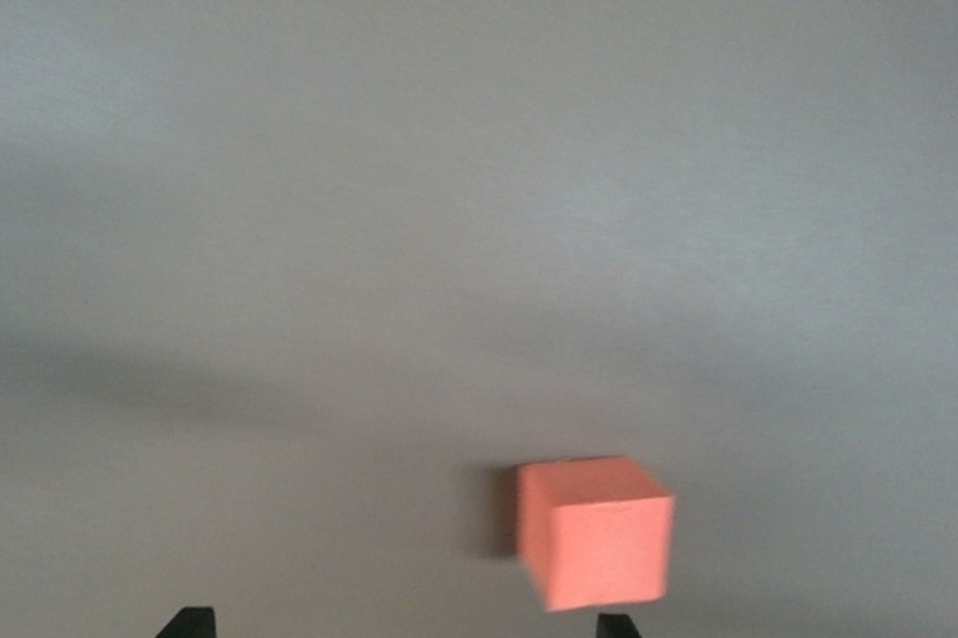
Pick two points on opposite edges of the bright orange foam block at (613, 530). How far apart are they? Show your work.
Real span ≈ 8.5 cm
Edge pixels: (518, 538), (669, 526)
Apparent span = √((669 - 518)² + (538 - 526)²) = 151 px
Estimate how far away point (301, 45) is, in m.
0.293
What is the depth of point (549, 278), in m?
0.337
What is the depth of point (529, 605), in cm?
39.2
